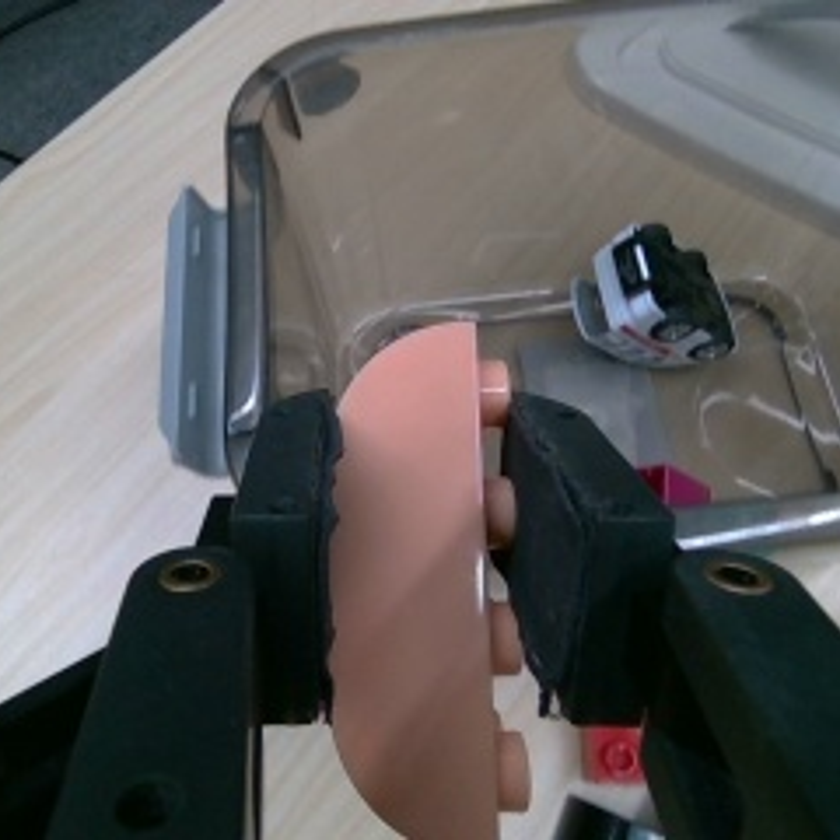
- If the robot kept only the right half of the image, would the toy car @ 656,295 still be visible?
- yes
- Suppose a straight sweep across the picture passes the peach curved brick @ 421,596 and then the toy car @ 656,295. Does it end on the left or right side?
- right
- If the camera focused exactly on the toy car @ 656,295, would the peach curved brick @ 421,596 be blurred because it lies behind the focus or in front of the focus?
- in front of the focus
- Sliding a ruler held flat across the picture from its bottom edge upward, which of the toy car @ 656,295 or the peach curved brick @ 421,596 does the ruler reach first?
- the peach curved brick
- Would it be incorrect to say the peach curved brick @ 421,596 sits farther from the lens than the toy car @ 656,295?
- yes
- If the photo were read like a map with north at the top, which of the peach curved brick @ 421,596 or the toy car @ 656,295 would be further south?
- the peach curved brick
